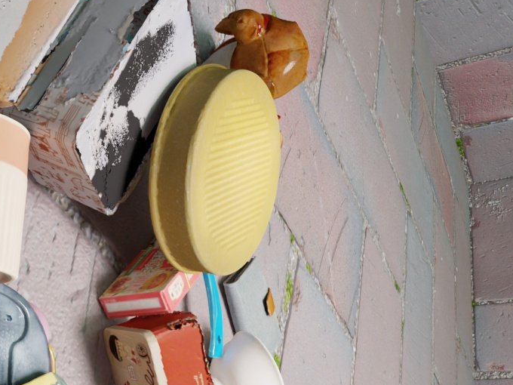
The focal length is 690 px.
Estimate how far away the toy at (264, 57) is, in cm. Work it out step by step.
Edge pixels: (214, 28), (309, 57)
Actual size ≈ 12.6 cm
Size in the image = √((309 - 214)² + (57 - 28)²) = 99 px
Distance = focal length · actual size / size in the image = 690 · 12.6 / 99 = 87.8 cm
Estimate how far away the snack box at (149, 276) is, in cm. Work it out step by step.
Edge pixels: (163, 253), (107, 317)
Actual size ≈ 8.7 cm
Size in the image = √((163 - 107)² + (317 - 253)²) = 85 px
Distance = focal length · actual size / size in the image = 690 · 8.7 / 85 = 70.6 cm
